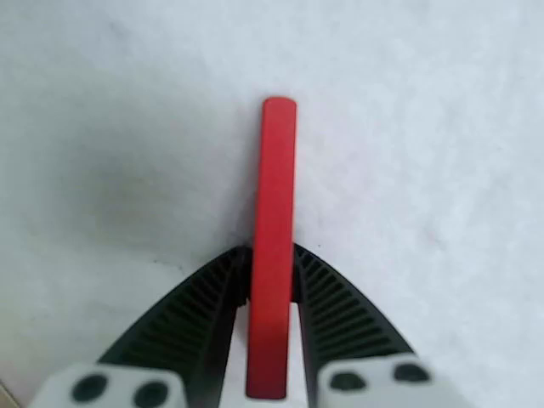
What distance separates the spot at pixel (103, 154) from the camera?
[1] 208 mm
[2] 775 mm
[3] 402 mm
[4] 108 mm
4
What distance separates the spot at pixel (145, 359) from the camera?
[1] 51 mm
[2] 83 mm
2
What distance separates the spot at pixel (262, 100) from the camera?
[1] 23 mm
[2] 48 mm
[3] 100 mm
3
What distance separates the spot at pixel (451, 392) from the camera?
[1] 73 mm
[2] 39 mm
1
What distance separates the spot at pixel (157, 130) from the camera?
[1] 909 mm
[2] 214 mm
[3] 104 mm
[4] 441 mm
3
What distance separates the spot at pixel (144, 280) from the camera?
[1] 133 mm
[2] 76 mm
1
